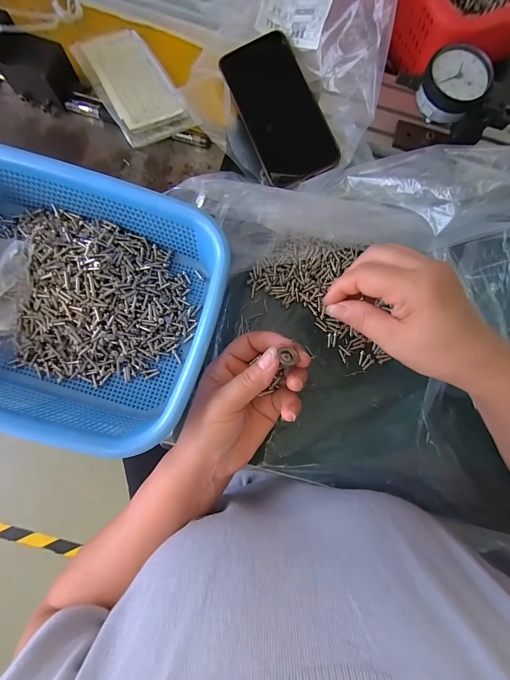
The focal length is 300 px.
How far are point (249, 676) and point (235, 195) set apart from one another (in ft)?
0.994

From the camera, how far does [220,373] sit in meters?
0.255

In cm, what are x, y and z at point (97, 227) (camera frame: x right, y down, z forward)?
(-15.1, -10.8, 28.6)

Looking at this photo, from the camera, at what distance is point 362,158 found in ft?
1.029

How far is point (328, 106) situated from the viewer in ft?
1.038

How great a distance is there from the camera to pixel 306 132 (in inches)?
12.04

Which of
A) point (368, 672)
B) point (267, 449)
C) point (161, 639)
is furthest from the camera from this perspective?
point (267, 449)

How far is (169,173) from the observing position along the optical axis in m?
0.308

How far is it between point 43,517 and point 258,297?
3.809 feet

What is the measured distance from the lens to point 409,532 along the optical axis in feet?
0.673

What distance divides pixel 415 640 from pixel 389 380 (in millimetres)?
201

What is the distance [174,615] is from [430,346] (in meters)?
0.233

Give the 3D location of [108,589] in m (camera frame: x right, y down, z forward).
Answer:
(-0.124, 0.212, 0.253)

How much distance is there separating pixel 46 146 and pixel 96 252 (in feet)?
0.443

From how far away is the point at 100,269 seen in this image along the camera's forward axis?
0.265 metres

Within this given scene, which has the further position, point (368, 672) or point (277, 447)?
point (277, 447)

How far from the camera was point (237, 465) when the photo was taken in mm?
256

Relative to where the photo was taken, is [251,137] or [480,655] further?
[251,137]

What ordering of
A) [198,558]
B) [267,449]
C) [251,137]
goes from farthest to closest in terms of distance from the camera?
[251,137] → [267,449] → [198,558]

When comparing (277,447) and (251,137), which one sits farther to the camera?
(251,137)

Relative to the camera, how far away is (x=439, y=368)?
0.697 feet

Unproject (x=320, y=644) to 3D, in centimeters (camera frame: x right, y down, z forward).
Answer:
(3.3, 15.4, 15.0)

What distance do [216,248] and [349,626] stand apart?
0.839 ft
